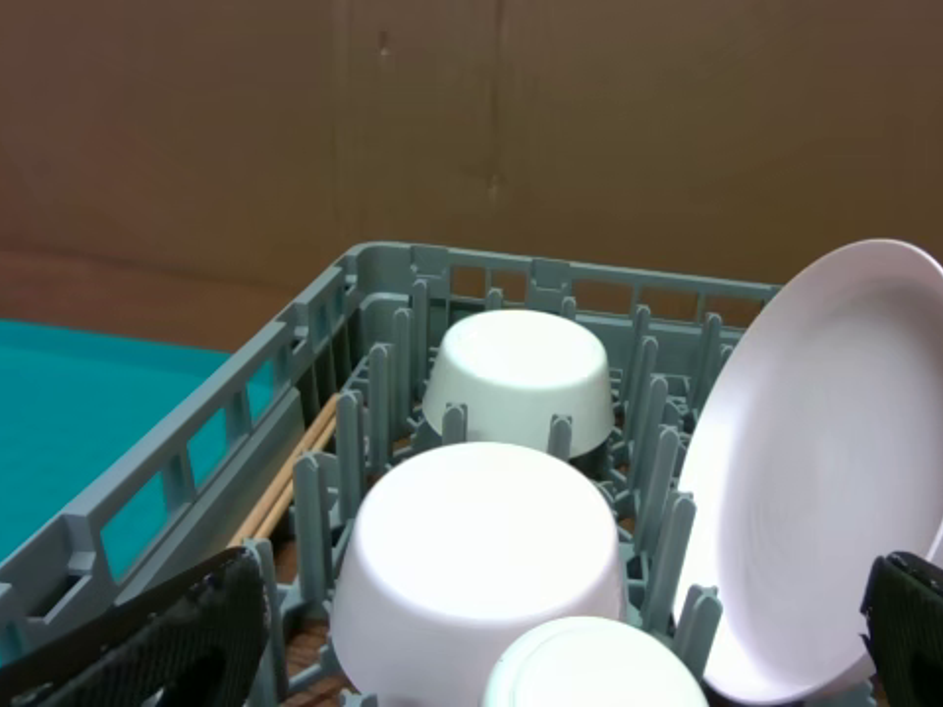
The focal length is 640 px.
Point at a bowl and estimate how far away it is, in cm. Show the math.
Location: (482, 552)
Opposite edges: (335, 645), (597, 489)
Apparent span = sqrt((597 - 335)**2 + (645 - 489)**2) = 305 px
Physical span ~ 11.1 cm
Distance from the camera = focal length * physical span / apparent span = 640 * 11.1 / 305 = 23.3 cm
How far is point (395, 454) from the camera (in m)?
0.405
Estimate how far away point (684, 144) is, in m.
0.542
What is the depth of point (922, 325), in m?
0.227
